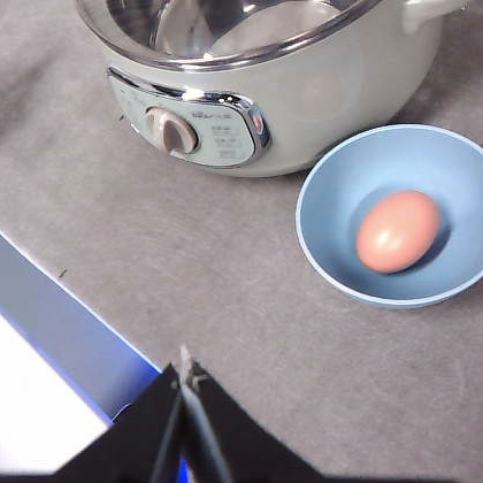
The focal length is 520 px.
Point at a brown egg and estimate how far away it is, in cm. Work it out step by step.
Position in the image: (399, 230)
Edge pixels: (365, 265), (430, 199)
Size in pixels = √((430 − 365)² + (265 − 199)²) = 93 px
Real size ≈ 5.7 cm
Distance from the camera = focal length × real size ÷ size in pixels = 520 × 5.7 ÷ 93 = 31.9 cm
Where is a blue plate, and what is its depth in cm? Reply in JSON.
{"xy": [381, 161], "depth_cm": 35.1}
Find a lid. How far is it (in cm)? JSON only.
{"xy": [182, 35], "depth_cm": 41.2}
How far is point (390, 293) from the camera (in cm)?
33.1
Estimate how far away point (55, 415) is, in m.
0.404
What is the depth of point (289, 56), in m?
0.284
